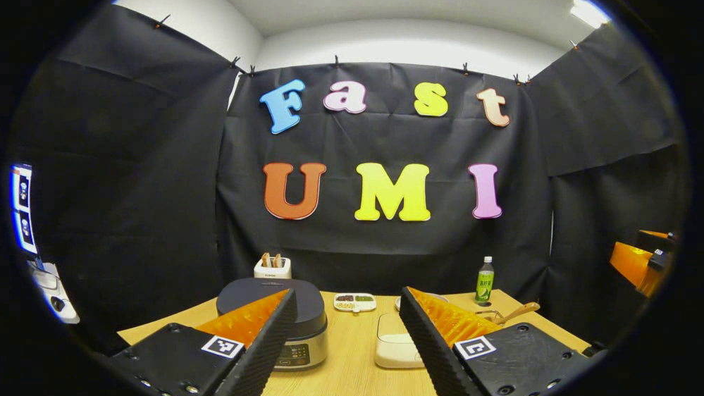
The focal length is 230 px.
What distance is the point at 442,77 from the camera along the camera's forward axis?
3.446 ft

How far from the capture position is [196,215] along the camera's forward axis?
34.85 inches

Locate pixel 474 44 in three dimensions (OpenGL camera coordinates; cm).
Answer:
(108.3, 155.1, -131.5)

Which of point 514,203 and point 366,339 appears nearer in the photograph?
point 366,339

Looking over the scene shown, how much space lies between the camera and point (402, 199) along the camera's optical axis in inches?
39.87

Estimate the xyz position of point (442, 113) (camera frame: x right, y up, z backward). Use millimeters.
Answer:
(475, 505, -1032)

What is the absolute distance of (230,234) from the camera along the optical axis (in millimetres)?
1025

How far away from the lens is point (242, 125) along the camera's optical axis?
107.6cm

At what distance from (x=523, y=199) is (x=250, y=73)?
5.938 feet

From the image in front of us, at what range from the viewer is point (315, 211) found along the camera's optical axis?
1.031 metres

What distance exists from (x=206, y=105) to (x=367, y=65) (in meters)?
0.927

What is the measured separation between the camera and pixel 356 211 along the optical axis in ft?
3.350

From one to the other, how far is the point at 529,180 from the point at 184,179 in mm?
1719

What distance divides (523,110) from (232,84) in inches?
68.91

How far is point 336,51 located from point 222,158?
1.400m

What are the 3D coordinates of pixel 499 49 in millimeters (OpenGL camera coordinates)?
(1314, 1512, -1241)

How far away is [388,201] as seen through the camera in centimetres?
101.6

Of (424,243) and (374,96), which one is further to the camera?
(374,96)

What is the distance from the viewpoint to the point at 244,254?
102.4 cm

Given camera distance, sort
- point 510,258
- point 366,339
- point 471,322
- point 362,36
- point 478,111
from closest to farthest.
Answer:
point 471,322 < point 366,339 < point 510,258 < point 478,111 < point 362,36

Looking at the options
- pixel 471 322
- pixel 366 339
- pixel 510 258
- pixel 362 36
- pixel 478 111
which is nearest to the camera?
pixel 471 322

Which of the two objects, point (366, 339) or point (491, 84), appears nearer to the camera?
point (366, 339)

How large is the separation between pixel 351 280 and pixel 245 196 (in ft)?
2.247
